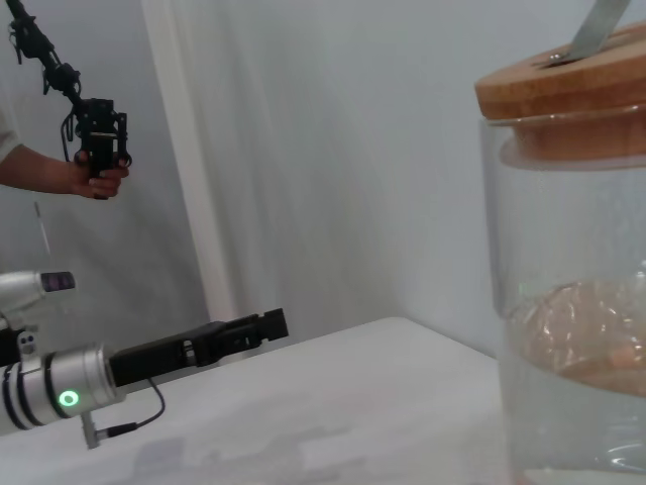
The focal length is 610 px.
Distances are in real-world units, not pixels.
Q1. Please estimate how far pixel (368,420) lies from pixel (263,326). No need to be exact.
A1. 0.2 meters.

Q2. Depth comparison between pixel (182,438) and pixel (58,207): which is farther?
A2. Pixel (58,207).

Q3. Give the depth of pixel (94,36) relative to the camera. No need to be exact.
A3. 1.5 meters.

Q4. What's the range from the camera to pixel (263,326)? No need to be exact.
A4. 0.5 meters.

Q5. At what distance from the camera does pixel (368,420) appear? No need to be exact.
A5. 0.7 meters.

Q6. Estimate the camera's range to pixel (133,318). No need to be exact.
A6. 1.6 meters.

Q7. Depth of pixel (185,324) from the viewer? No need to be exact.
A7. 1.6 meters.

Q8. how far is it pixel (133,318) to pixel (94,36)
No need to be exact.
A8. 0.7 meters.

